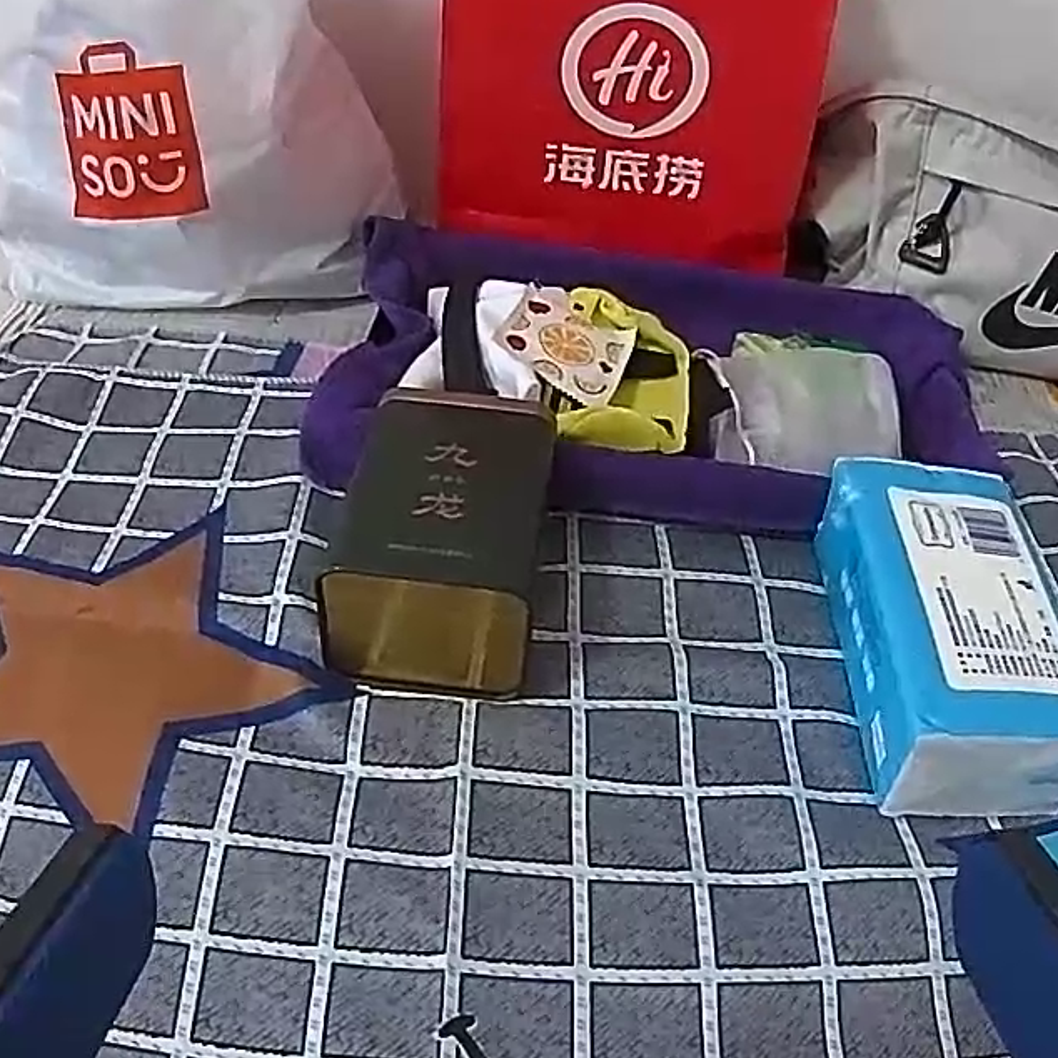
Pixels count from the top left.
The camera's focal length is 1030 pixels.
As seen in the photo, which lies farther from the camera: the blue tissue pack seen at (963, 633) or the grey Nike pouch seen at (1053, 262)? The grey Nike pouch
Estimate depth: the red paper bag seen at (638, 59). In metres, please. Around 0.544 m
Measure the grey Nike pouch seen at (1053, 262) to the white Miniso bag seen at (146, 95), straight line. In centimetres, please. Around 55.5 cm
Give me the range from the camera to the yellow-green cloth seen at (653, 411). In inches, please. Around 20.0 in
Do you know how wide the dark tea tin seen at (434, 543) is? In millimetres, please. Around 76 mm
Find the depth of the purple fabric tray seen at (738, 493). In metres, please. Around 0.478 m
